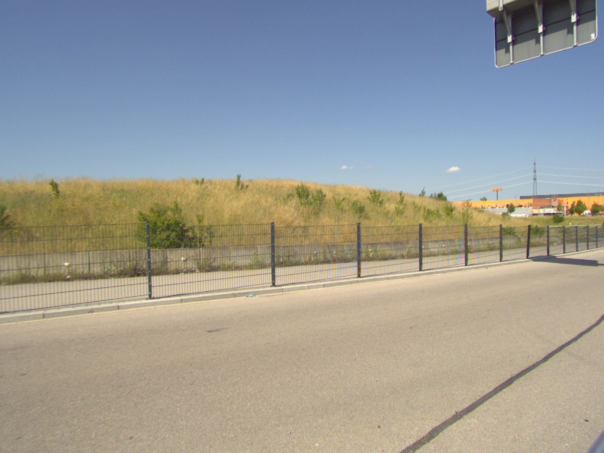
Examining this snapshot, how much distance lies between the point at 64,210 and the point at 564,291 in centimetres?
1761

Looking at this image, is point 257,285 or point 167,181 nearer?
point 257,285

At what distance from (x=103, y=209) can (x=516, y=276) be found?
15.6m

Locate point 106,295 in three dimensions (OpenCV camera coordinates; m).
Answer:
(-3.87, 1.31, 7.97)

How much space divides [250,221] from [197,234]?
4.52 m

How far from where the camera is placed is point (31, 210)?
15.2m

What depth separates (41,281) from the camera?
10.1 meters

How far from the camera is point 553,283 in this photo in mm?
9804

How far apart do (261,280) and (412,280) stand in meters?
3.74

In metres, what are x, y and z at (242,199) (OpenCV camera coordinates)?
(-3.16, -1.41, 21.31)

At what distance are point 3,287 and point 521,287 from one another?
39.1 ft

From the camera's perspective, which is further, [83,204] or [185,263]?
[83,204]

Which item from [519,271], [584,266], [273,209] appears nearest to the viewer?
[519,271]

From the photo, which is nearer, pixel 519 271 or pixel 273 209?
pixel 519 271

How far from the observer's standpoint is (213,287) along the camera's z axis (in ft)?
28.4

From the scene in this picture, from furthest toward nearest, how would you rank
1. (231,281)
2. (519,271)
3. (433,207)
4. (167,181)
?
1. (433,207)
2. (167,181)
3. (519,271)
4. (231,281)

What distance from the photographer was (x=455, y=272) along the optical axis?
1148 centimetres

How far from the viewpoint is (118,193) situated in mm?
20283

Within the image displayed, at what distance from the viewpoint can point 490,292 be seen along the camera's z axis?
8.37m

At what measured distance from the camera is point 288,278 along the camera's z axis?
1030 centimetres

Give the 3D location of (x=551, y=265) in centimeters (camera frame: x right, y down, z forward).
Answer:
(883, 133, 1399)

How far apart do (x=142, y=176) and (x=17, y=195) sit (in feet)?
25.1

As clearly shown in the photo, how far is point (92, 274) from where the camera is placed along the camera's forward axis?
1073 cm
